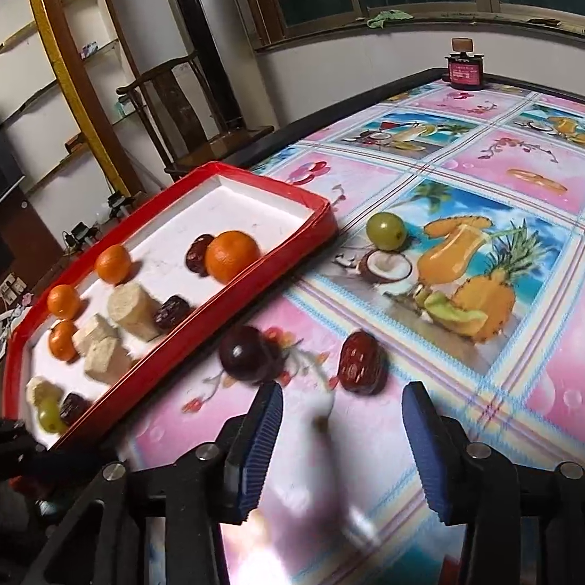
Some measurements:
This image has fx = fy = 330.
(1) If you stood behind the camera looking the way it points, which hand would be on the side of the green grape at x=386, y=230: right or left? Return JSON.
Solution: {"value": "right"}
(2) Counting objects from the left edge of the photo, would the dark red date at x=194, y=259 be counted before the wrinkled red date at x=363, y=367? Return JSON.
Solution: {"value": "yes"}
(3) If the photo were rotated 180 degrees, which side of the wrinkled red date at x=363, y=367 would the dark red date at x=194, y=259 be on, right or left? Return JSON.
Solution: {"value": "right"}
